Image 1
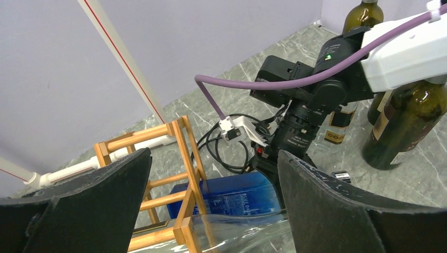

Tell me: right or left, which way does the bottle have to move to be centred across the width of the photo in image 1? left
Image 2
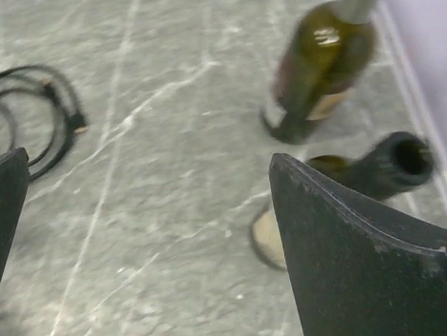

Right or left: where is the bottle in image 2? right
